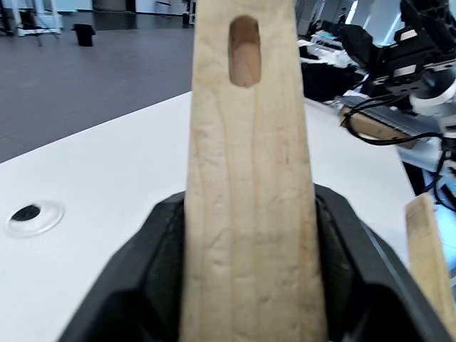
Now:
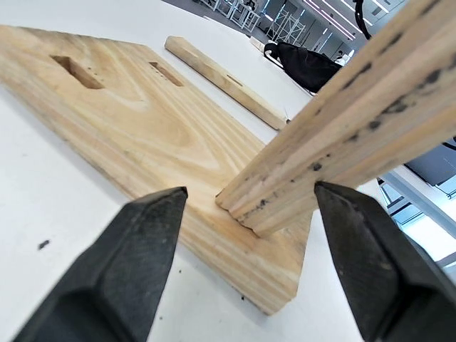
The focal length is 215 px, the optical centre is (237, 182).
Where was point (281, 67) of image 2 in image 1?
hidden
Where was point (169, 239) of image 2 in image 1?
on the gripper
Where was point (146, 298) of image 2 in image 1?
on the gripper
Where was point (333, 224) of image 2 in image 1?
on the gripper
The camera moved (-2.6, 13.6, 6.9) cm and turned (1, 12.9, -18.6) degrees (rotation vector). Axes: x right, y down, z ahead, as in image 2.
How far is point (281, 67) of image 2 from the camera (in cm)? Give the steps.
In image 1: hidden, so can't triangulate
Depth ~ 88.2 cm
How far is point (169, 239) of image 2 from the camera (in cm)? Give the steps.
In image 1: it moves with the camera, so can't triangulate
Depth ~ 8.2 cm
